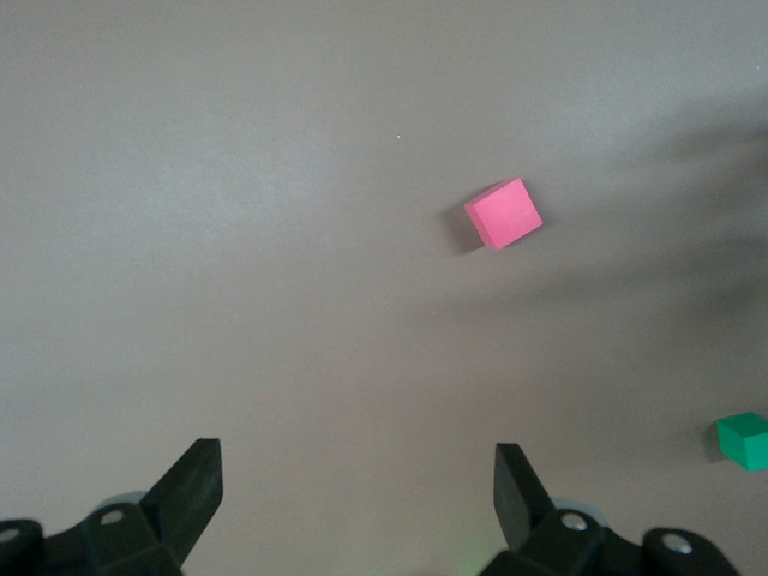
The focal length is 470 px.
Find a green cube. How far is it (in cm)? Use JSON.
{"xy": [742, 432], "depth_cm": 60.1}
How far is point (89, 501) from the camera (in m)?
0.648
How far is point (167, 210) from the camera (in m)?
0.572
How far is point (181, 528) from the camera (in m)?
0.125
